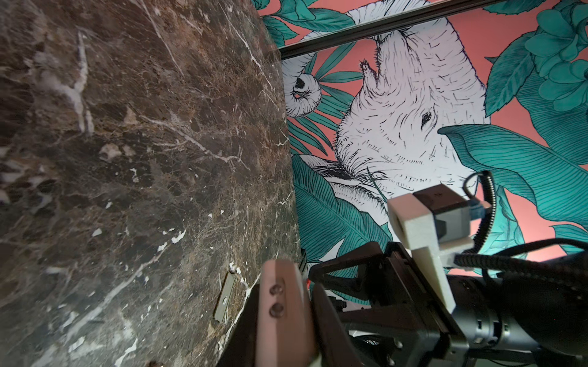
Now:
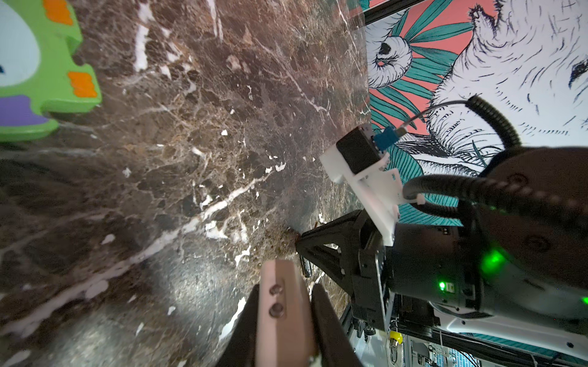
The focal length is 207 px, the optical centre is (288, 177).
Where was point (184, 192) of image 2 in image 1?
[32, 326]
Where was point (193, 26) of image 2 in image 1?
[46, 131]
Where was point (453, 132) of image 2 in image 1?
[354, 159]
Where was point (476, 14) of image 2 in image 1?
[364, 66]
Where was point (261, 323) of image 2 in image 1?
on the gripper
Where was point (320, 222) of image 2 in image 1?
[231, 271]
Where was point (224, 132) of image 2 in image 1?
[97, 232]
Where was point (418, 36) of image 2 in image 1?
[325, 77]
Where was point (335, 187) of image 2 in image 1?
[249, 228]
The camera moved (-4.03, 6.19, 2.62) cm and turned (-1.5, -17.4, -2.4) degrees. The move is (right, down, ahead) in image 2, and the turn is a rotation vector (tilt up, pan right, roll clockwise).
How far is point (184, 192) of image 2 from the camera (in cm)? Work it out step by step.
Same point in image 1: (32, 326)
Lens distortion: small, but non-square pixels can throw off triangulation
Depth ≈ 13.3 cm
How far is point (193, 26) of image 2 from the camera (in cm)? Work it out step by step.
Same point in image 1: (46, 131)
Lens distortion: small, but non-square pixels can throw off triangulation
Depth ≈ 14.5 cm
